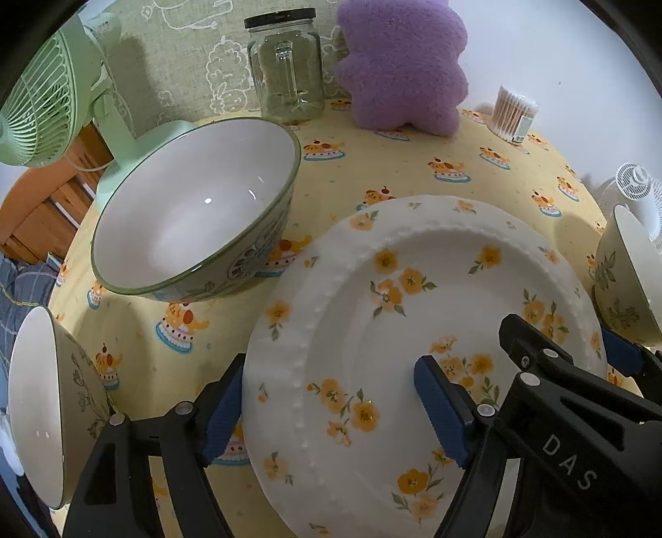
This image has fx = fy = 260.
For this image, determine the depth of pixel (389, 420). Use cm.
10.9 centimeters

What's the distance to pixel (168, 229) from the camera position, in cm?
13.8 centimeters

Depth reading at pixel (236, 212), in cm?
14.2 centimeters

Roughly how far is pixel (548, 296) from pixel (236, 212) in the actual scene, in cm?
19.7 centimeters

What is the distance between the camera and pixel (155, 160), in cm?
12.2 centimeters

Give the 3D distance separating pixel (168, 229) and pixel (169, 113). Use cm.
29.5 centimeters

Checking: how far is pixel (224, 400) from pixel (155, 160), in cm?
15.4 centimeters

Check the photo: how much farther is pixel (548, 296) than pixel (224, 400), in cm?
3.2 centimeters

